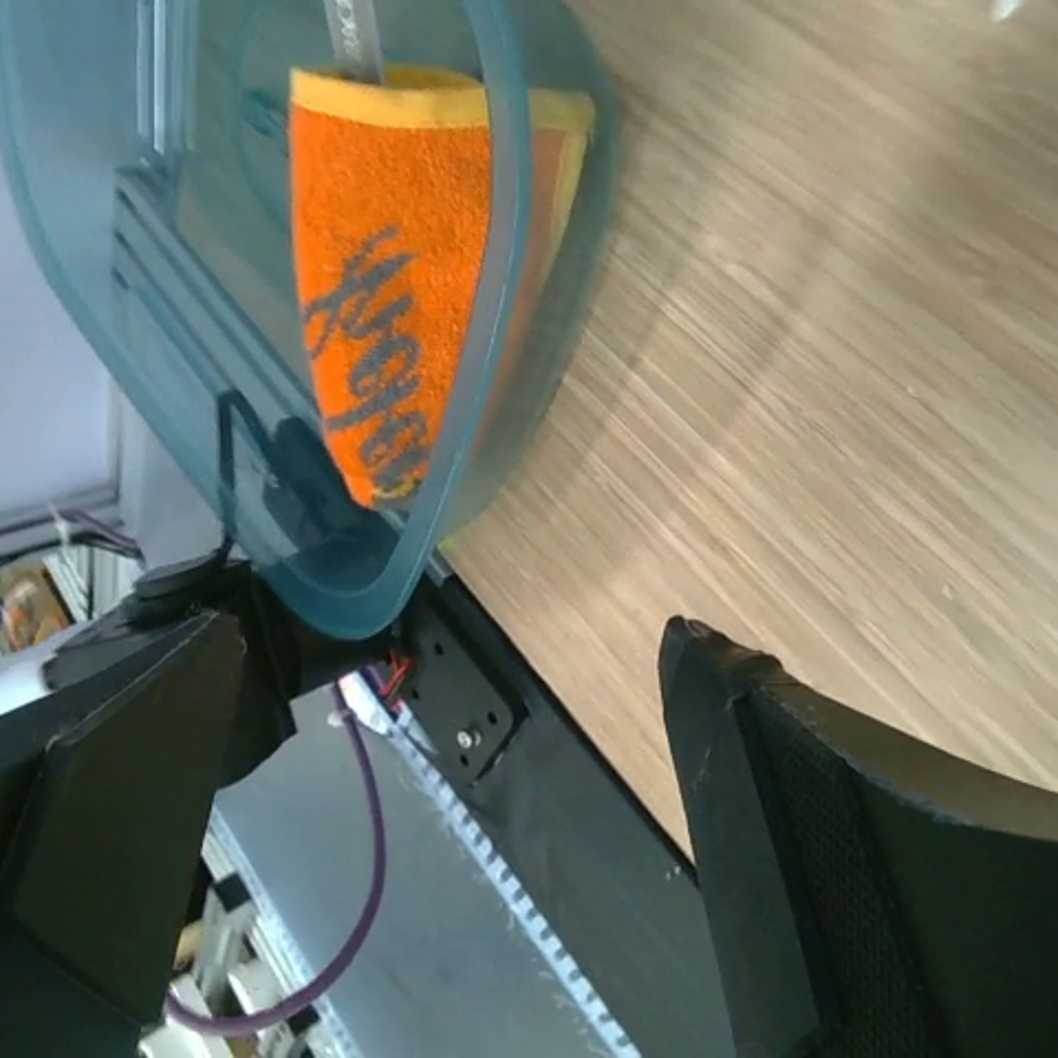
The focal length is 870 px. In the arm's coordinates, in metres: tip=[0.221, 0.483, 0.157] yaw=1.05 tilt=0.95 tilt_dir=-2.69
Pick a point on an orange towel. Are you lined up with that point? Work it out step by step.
Orange towel: at (393, 164)
Going straight down, the gripper lands at: (843, 466)
Gap right in the image: about -0.114 m
Gap up in the image: about 0.075 m
Image right, in the arm's axes = (cos(yaw), sin(yaw)) = (cos(1.05), sin(1.05)) = (0.498, 0.867)
Image up, in the arm's axes = (-sin(yaw), cos(yaw)) = (-0.867, 0.498)
Move = gap right * image right + gap up * image up = -0.114 * (0.498, 0.867) + 0.075 * (-0.867, 0.498) = (-0.122, -0.061) m
Goal = tip + move = (0.221, 0.483) + (-0.122, -0.061) = (0.099, 0.422) m
Length of the move = sqrt((-0.122)^2 + (-0.061)^2) = 0.136 m
Lined up (within 0.02 m)? 0.136 >= 0.02, so no
